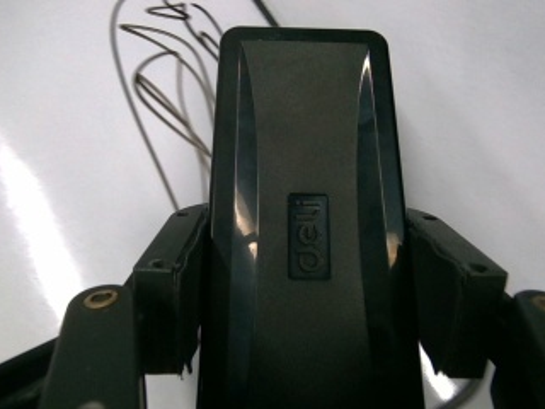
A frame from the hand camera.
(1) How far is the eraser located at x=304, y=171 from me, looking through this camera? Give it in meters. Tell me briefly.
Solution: The distance from the camera to the eraser located at x=304, y=171 is 0.083 m.
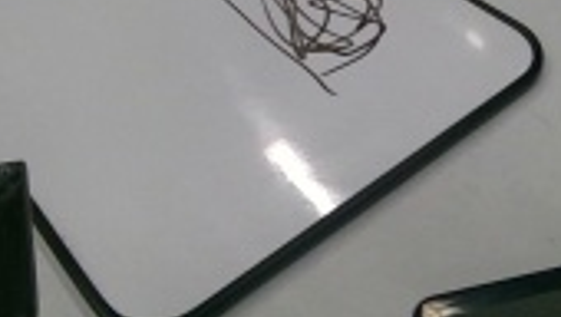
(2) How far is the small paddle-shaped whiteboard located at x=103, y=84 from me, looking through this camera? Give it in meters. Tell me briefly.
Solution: The distance from the camera to the small paddle-shaped whiteboard located at x=103, y=84 is 0.244 m.
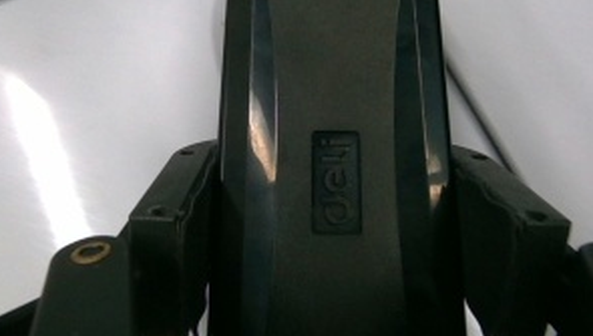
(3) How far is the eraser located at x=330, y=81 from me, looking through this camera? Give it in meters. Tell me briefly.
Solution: The distance from the camera to the eraser located at x=330, y=81 is 0.083 m.
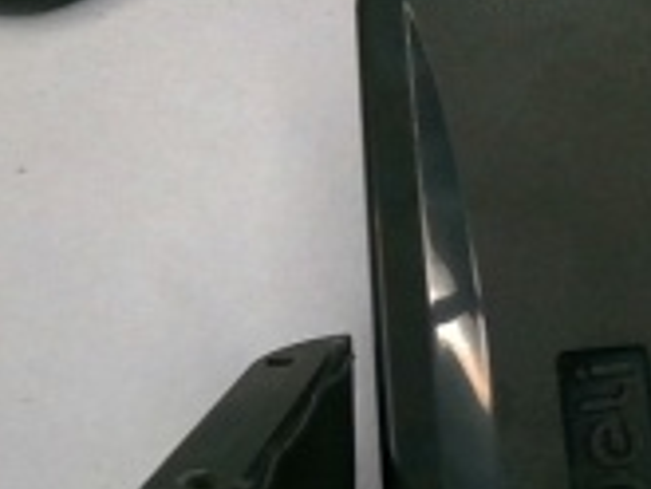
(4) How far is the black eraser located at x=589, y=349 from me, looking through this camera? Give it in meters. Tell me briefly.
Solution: The distance from the camera to the black eraser located at x=589, y=349 is 0.077 m.
